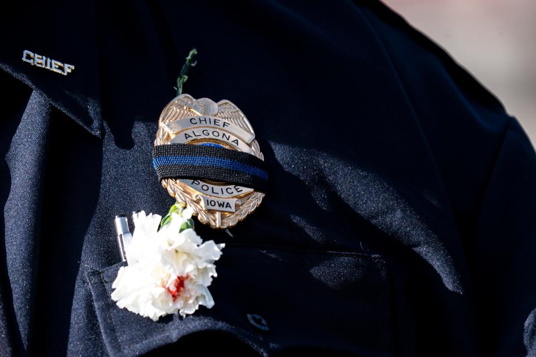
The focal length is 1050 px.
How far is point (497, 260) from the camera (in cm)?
58.1
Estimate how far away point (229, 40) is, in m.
0.58
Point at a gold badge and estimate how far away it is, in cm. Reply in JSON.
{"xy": [210, 159], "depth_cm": 51.6}
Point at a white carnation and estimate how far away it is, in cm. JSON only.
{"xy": [166, 268], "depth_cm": 46.9}
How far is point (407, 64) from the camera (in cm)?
62.8
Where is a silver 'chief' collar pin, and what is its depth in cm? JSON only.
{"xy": [47, 62], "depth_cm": 51.9}
